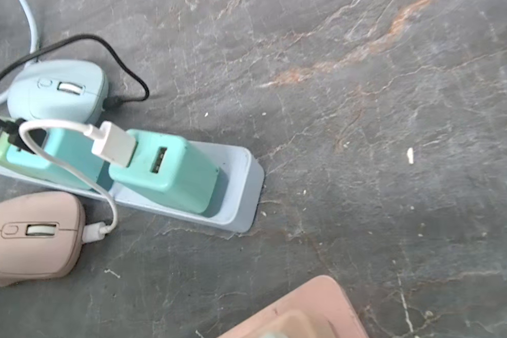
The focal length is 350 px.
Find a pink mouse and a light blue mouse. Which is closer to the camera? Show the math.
Pink mouse: pixel (23, 239), depth ≈ 23.5 cm
Light blue mouse: pixel (59, 88), depth ≈ 27.8 cm
Comparison: 23.5 < 27.8
Closer: pink mouse
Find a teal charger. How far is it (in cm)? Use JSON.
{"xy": [164, 174], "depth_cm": 15.4}
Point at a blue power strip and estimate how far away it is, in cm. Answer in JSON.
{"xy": [238, 195], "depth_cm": 19.1}
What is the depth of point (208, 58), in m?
0.273
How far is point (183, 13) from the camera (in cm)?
30.1
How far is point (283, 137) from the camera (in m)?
0.225
